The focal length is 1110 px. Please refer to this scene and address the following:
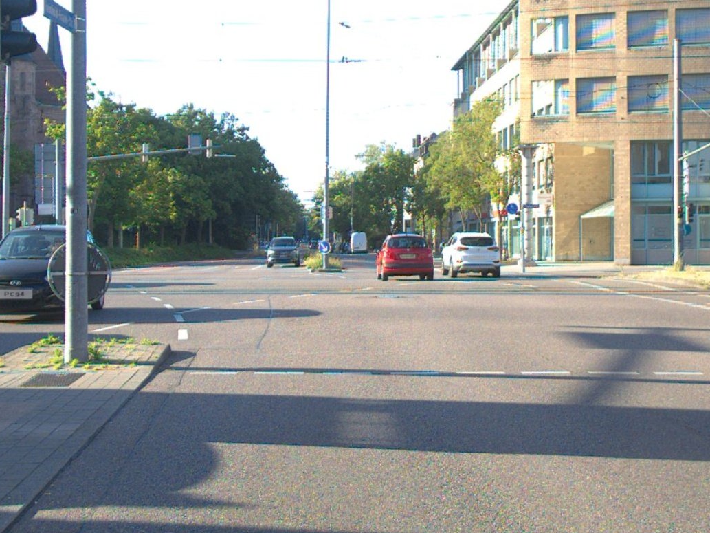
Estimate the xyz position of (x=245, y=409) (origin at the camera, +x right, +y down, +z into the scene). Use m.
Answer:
(-0.92, 1.13, 9.28)

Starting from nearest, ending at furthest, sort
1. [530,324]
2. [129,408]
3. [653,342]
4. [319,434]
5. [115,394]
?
[319,434], [129,408], [115,394], [653,342], [530,324]

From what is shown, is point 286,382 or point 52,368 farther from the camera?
point 52,368

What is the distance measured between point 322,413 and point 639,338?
7178 mm

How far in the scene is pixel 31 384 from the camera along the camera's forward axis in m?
10.8

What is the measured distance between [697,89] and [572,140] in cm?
739

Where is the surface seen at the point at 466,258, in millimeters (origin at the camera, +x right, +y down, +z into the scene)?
(4100, -291, 40953)

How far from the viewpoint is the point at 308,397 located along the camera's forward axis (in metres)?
9.87

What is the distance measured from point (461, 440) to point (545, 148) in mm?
71193

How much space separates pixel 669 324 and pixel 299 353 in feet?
21.9

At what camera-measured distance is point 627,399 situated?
10.0 meters

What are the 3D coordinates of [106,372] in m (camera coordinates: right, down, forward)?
(-2.57, 1.04, 11.52)

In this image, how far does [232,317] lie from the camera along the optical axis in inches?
743

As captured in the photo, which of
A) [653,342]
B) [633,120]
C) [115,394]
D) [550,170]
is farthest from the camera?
[550,170]

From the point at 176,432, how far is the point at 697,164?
58.8m

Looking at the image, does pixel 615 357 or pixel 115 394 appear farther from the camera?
pixel 615 357

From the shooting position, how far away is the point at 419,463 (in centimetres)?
731

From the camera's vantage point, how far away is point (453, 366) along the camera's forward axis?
12094 mm

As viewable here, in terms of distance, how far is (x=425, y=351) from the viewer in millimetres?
13558

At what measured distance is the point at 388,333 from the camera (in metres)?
15.6

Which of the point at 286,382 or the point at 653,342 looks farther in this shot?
the point at 653,342

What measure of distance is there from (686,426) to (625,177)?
5637cm

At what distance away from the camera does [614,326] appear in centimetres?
1671
